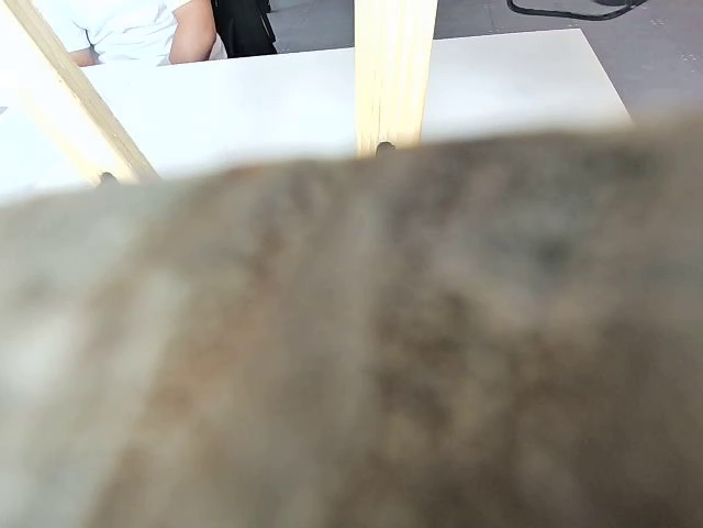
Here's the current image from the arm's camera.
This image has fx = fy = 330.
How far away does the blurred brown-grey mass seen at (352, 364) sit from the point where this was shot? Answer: The camera is 0.054 m from the blurred brown-grey mass seen at (352, 364).
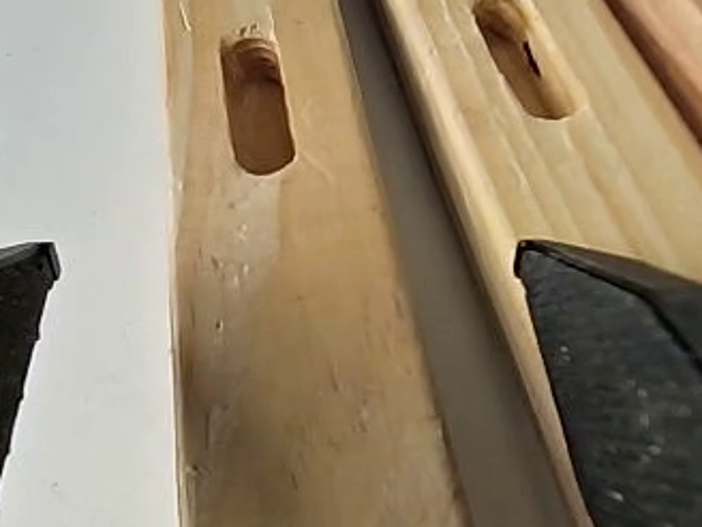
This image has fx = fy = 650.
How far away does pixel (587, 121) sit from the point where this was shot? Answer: The camera is 0.114 m from pixel (587, 121).
